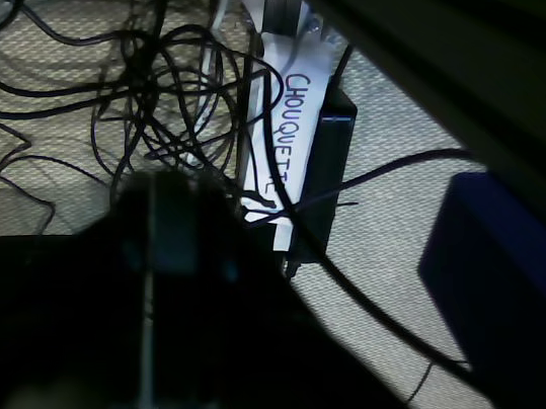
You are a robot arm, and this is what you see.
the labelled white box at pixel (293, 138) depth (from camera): 589 millimetres
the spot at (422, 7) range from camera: 248 millimetres
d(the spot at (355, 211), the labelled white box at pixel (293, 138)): 178 millimetres
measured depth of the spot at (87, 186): 645 millimetres
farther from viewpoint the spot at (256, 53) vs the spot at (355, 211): the spot at (355, 211)
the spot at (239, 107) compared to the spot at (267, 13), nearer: the spot at (267, 13)
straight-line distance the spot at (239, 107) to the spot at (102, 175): 183 millimetres
